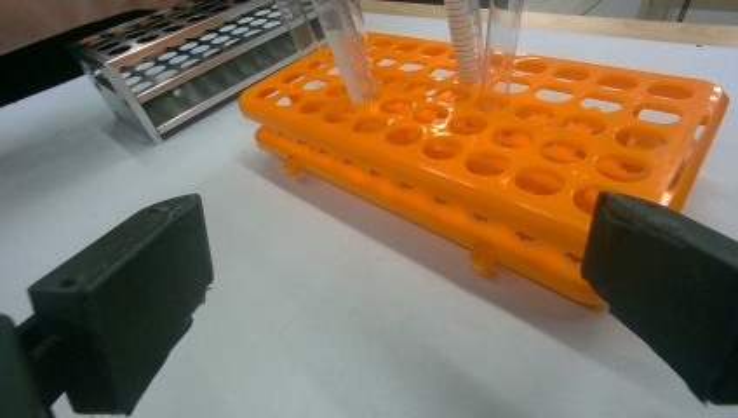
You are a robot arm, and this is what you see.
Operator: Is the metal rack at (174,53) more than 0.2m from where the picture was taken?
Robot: yes
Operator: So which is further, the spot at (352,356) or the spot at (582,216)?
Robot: the spot at (352,356)
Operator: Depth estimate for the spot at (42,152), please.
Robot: 0.349m
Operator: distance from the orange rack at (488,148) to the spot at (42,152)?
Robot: 0.400m
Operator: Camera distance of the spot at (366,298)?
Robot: 0.180m
